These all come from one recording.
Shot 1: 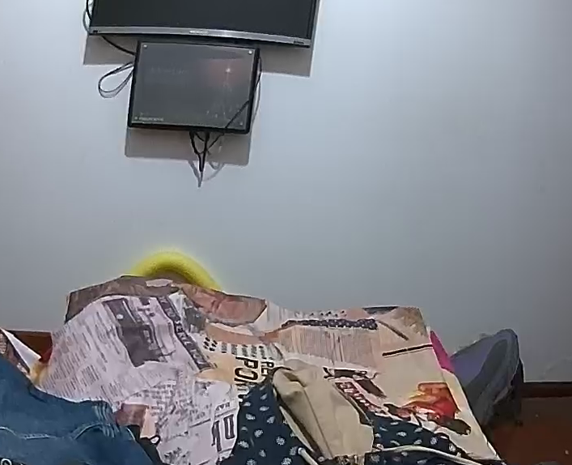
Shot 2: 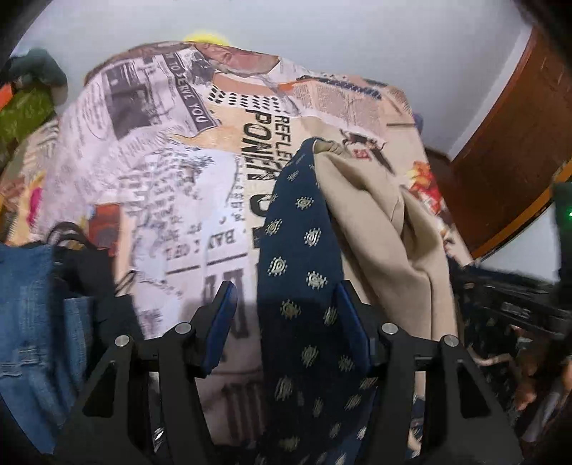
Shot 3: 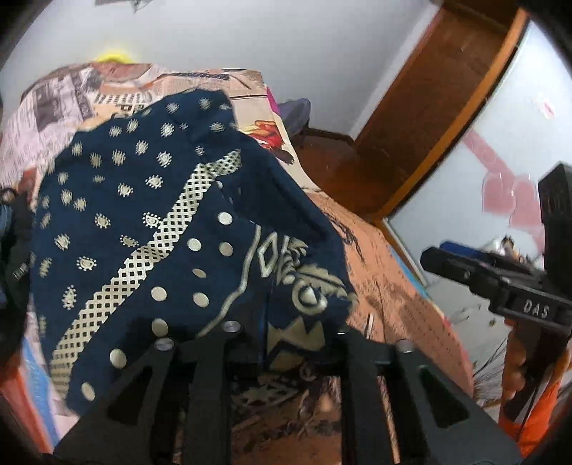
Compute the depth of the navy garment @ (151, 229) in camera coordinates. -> I'd say 0.12 metres.
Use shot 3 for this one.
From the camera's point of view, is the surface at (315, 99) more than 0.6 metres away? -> Yep
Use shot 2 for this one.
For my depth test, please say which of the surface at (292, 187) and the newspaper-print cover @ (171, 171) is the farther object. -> Probably the newspaper-print cover @ (171, 171).
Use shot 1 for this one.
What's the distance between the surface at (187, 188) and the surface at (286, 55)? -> ~0.55 metres
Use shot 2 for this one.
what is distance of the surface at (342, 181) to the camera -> Roughly 0.15 metres from the viewpoint.
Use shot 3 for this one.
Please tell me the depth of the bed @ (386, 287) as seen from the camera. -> Estimated at 0.24 metres.
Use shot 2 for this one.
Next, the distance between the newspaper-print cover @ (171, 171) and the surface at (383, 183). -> roughly 0.18 metres
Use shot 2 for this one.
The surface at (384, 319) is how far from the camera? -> 0.08 metres from the camera.
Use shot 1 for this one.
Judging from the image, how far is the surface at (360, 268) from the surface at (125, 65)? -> That's roughly 1.09 metres.
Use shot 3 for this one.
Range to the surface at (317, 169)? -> Roughly 1.49 metres from the viewpoint.
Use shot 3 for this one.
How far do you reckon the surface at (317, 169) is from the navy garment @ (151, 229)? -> Straight line: 1.47 metres.
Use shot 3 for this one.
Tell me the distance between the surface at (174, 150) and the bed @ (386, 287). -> The distance is about 0.26 metres.
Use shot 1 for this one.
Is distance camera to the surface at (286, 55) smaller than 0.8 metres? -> Nope
